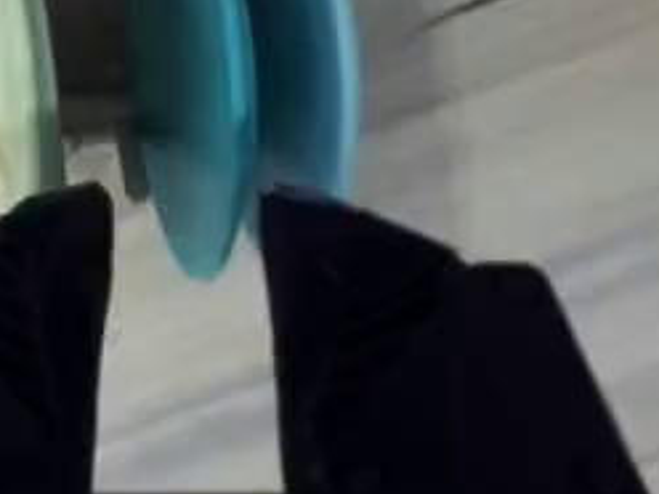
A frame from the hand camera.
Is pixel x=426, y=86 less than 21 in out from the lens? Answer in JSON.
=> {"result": true}
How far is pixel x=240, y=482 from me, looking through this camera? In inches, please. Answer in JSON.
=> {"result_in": 16.4}
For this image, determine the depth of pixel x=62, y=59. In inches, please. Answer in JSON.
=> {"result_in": 12.4}
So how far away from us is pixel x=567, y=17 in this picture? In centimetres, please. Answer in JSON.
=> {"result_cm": 35.7}
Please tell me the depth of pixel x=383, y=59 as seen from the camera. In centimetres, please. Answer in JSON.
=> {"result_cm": 34.7}
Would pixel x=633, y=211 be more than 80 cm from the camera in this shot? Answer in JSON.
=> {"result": false}
